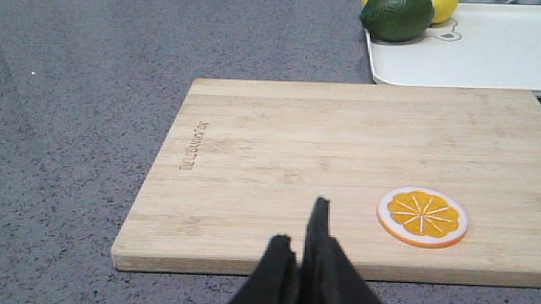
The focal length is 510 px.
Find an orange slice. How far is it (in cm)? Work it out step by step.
Location: (420, 216)
Edges: (378, 206), (466, 228)
Size in the image = √((466 - 378)² + (228 - 206)²) = 91 px
Real size ≈ 5.8 cm
Distance = focal length · real size / size in the image = 510 · 5.8 / 91 = 32.5 cm
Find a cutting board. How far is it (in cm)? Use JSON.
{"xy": [253, 148], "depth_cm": 40.8}
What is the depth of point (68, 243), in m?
0.339
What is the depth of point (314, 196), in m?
0.359
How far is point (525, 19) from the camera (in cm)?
71.4
